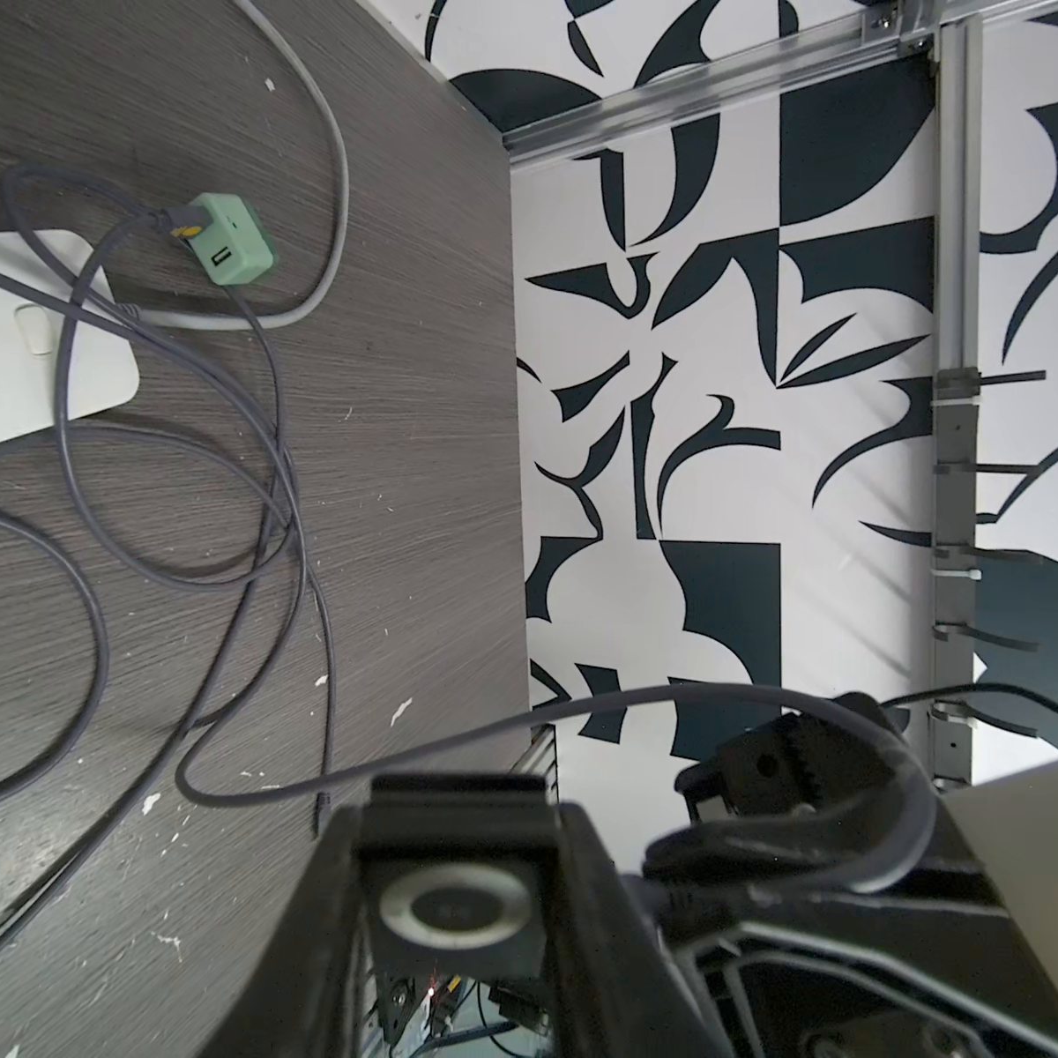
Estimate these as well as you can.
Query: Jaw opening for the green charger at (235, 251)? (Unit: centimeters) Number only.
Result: 4.2
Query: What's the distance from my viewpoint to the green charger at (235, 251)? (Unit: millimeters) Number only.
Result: 327
